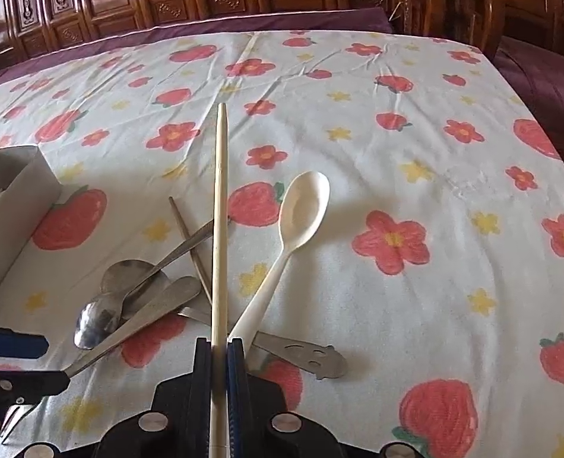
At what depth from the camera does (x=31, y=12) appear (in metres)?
1.142

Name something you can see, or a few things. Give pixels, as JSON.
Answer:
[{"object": "pale chopstick", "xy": [219, 240]}]

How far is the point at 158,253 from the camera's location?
0.836 ft

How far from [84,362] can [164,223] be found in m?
0.124

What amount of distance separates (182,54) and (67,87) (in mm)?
213

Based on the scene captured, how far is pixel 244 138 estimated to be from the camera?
0.346 m

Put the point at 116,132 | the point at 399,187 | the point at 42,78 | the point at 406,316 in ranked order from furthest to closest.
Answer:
the point at 42,78 > the point at 116,132 > the point at 399,187 > the point at 406,316

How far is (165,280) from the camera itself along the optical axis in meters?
0.233

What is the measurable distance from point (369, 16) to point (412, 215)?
965mm

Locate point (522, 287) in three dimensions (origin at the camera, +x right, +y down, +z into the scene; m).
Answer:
(0.173, 0.036, 0.217)

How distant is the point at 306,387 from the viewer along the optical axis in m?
0.184

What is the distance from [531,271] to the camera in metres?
0.225

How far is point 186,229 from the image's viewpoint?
0.266m

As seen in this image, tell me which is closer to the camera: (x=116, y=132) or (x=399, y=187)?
(x=399, y=187)

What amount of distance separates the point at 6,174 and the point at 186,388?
0.386 meters

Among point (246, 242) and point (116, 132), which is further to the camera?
point (116, 132)

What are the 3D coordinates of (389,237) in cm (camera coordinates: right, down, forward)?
(7.6, 0.5, 25.3)

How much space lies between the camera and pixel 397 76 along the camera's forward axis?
0.433 m
